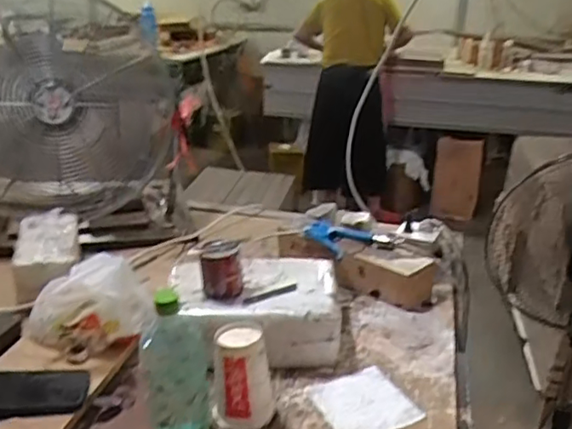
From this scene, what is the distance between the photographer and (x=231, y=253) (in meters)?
0.90

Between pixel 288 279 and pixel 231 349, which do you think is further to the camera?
pixel 288 279

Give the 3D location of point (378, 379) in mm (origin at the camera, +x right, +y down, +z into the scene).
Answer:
(135, 240, 872)

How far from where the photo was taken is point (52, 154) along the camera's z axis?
4.200 feet

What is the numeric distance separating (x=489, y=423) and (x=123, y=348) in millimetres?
1394

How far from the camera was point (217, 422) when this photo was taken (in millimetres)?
800

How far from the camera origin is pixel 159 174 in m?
1.68

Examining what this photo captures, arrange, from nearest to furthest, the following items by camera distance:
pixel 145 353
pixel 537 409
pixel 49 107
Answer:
pixel 145 353, pixel 49 107, pixel 537 409

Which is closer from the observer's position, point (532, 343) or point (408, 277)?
point (408, 277)

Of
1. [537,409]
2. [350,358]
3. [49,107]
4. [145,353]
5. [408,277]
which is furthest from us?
[537,409]

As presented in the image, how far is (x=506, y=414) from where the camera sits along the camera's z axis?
1.94 m

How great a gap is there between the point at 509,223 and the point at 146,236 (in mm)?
1638

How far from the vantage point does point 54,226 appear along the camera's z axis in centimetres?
118.8

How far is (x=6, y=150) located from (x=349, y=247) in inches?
30.41

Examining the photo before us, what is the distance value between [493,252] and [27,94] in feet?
6.42

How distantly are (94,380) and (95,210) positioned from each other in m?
0.59

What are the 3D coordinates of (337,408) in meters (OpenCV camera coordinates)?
(0.070, 0.263, 0.811)

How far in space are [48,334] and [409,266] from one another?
60.7cm

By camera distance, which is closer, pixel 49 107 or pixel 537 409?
pixel 49 107

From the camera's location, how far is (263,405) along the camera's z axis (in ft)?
2.54

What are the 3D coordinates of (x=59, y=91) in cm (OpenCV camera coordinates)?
(-46.4, -25.2, 122.4)

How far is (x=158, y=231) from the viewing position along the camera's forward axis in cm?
134.6

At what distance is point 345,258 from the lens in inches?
43.01
